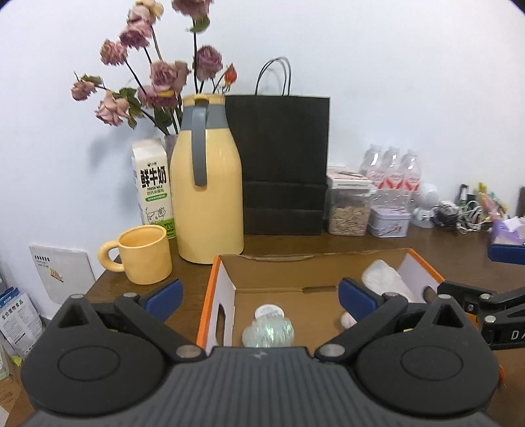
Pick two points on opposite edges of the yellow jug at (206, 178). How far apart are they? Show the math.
Actual size ≈ 13.2 cm
Edge pixels: (171, 181), (241, 176)
Size in pixels = √((241 - 171)² + (181 - 176)²) = 70 px
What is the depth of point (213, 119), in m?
0.40
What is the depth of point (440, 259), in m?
0.47
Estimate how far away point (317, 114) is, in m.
0.50
